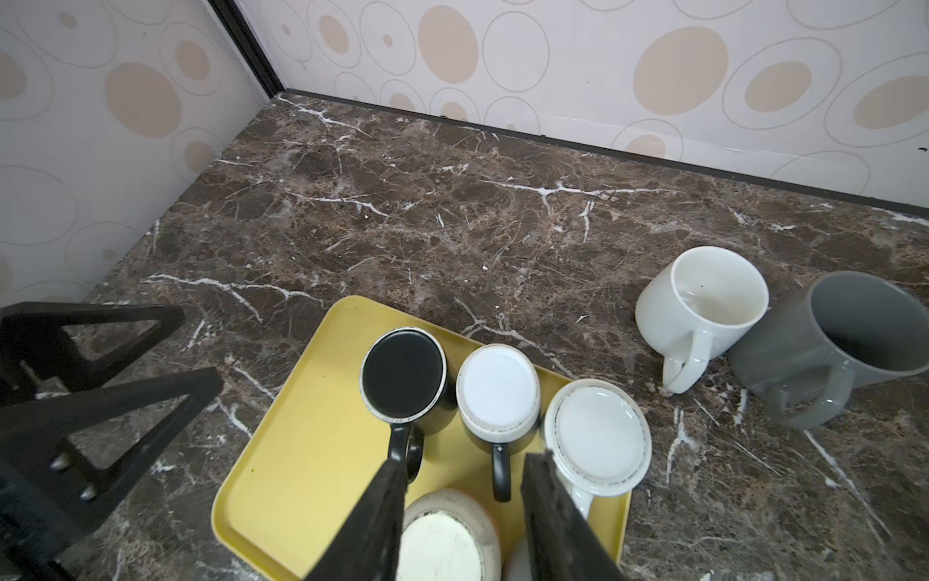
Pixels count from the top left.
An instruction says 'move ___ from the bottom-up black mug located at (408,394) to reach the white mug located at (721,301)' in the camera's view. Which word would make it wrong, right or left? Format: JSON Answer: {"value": "left"}
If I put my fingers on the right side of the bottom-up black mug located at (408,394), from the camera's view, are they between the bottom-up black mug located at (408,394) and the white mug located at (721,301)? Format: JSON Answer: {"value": "yes"}
